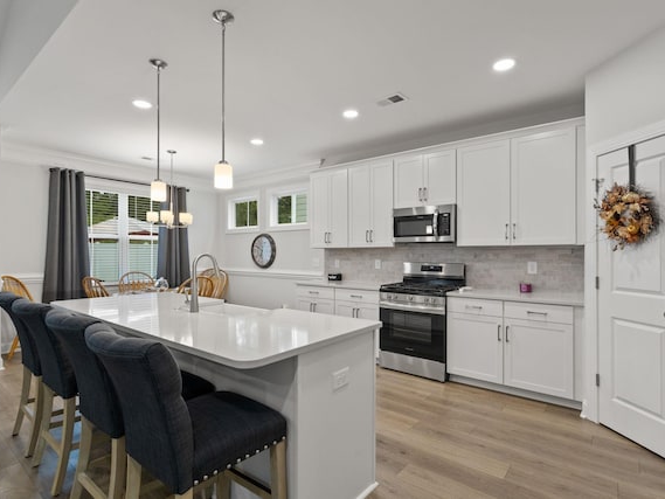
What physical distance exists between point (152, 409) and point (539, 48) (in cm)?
302

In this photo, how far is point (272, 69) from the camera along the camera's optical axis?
2.83 metres

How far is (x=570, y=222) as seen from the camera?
3.18 metres

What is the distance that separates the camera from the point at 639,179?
2.47 m

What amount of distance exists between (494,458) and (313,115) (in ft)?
10.7

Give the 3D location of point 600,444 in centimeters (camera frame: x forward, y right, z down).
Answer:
(250, 181, 132)

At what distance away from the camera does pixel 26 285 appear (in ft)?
16.4

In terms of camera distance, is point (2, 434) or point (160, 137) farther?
point (160, 137)

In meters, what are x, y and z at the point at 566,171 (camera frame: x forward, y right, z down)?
(3.20, 2.03, -0.68)

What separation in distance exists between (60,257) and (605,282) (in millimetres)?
6193

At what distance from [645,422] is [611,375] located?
1.11 feet

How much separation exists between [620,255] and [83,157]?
20.9 ft

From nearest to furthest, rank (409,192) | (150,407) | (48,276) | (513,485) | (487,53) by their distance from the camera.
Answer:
(150,407)
(513,485)
(487,53)
(409,192)
(48,276)

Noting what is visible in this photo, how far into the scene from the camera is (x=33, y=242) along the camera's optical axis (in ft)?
16.5

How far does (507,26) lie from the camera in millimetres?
2263

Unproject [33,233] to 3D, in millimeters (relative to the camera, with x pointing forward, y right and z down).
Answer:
(5043, -3997, -220)

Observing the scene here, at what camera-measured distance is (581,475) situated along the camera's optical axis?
2163 mm

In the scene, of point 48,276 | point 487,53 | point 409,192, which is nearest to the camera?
point 487,53

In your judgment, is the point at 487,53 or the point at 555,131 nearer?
the point at 487,53

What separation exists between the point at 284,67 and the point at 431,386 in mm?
3125

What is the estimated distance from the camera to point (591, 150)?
2.85 meters

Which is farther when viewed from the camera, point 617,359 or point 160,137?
point 160,137

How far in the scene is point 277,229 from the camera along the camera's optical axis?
20.6 feet
